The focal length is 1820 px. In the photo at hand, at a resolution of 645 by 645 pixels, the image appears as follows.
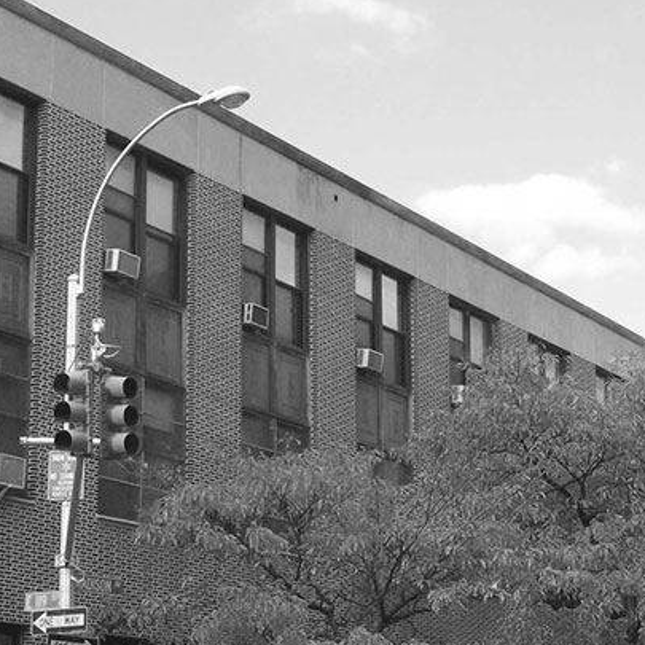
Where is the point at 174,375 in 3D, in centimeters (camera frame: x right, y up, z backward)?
(-257, -91, -3158)

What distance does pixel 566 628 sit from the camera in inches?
1289

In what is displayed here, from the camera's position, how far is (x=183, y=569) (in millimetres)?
30696

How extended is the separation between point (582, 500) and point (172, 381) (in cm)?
763

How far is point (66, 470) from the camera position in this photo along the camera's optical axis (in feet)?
68.5

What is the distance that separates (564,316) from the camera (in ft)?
154

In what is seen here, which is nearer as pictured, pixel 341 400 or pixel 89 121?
pixel 89 121

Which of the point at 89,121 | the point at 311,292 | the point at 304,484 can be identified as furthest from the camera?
the point at 311,292

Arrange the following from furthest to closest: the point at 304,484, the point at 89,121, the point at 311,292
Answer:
the point at 311,292 → the point at 89,121 → the point at 304,484

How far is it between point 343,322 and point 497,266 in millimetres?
7761

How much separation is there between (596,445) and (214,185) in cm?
828

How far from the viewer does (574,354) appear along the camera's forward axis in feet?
155

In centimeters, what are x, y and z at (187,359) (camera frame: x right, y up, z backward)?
(-237, -64, -3186)

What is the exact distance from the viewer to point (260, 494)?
25.7 meters

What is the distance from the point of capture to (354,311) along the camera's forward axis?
37126 millimetres

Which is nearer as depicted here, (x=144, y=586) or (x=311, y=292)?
(x=144, y=586)

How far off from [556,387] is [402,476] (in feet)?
19.9

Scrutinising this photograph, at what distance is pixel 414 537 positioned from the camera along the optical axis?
25.9 metres

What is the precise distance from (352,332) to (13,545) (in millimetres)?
11350

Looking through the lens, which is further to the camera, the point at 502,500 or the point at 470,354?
the point at 470,354

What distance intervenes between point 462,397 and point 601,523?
6981 millimetres

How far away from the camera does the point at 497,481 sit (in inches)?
1297

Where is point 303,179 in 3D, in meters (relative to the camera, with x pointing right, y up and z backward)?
(-0.38, 2.84, -36.16)
